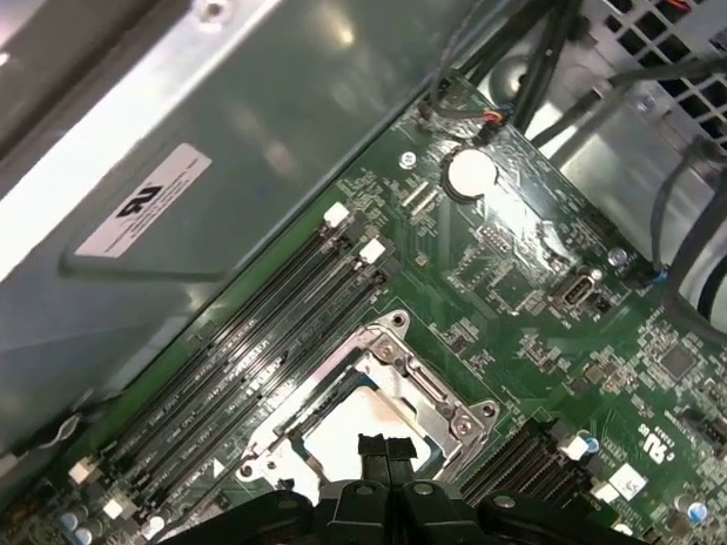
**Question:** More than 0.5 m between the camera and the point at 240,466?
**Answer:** Nope.

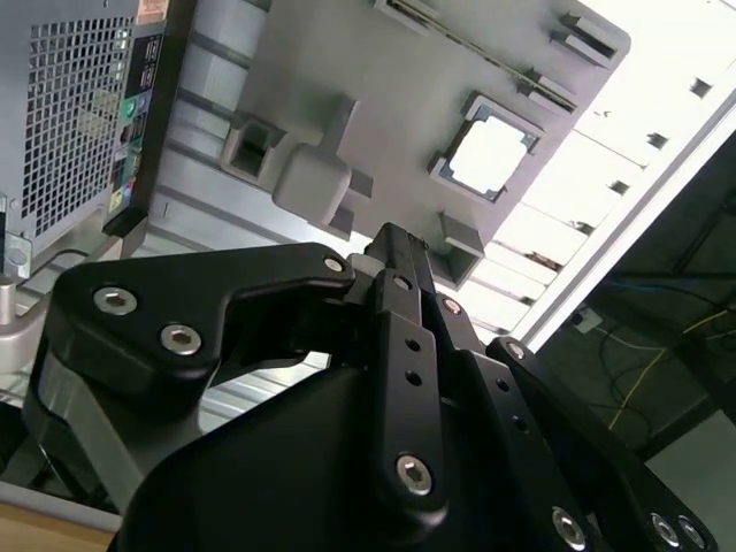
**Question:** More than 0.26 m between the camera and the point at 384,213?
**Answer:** Yep.

